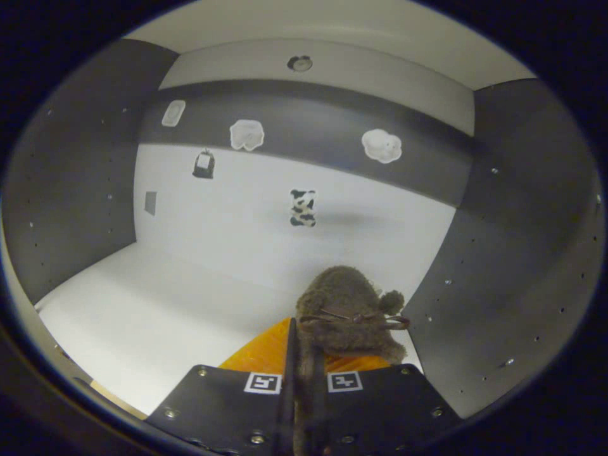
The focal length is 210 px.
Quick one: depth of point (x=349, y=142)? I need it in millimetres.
210
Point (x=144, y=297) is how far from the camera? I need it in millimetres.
196
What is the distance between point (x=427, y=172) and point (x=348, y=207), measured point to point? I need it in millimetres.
115
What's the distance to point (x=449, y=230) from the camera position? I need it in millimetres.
228
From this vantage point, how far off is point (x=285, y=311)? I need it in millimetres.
260
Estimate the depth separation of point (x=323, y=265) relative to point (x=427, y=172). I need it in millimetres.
58
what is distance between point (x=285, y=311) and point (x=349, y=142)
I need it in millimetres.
260
